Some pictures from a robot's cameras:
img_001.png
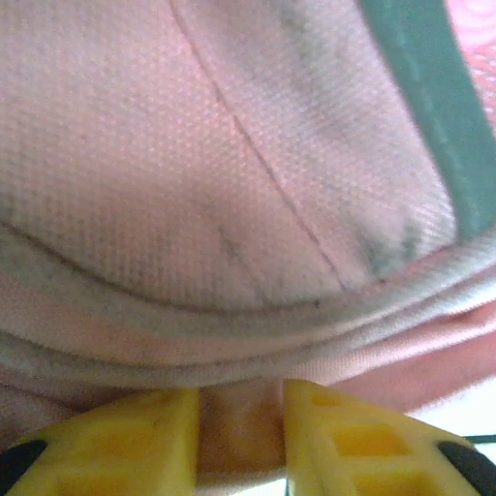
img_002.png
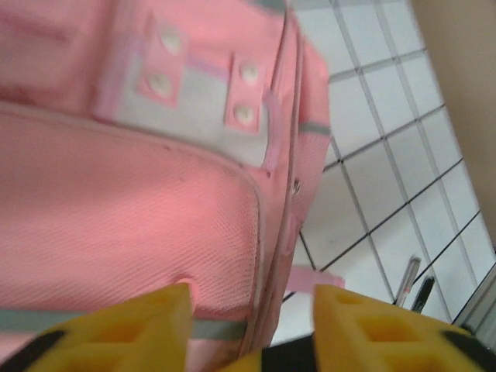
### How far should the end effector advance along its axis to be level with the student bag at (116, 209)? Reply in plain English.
8.1 cm.

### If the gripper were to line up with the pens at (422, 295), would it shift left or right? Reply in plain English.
My answer: right.

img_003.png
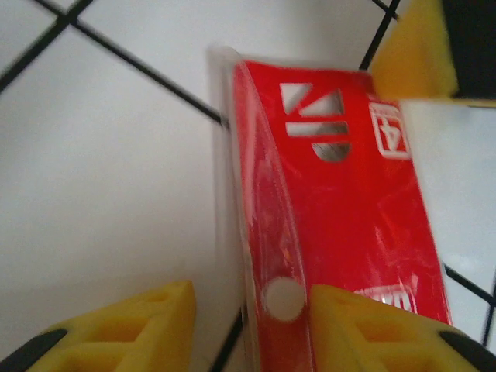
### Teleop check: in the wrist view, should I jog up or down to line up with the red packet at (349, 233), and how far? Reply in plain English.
Approximately 1.0 cm up.

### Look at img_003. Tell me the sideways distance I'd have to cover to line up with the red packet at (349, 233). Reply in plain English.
3.5 cm right, approximately.

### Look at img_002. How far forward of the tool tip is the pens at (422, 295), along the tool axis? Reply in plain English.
Something like 24.3 cm.

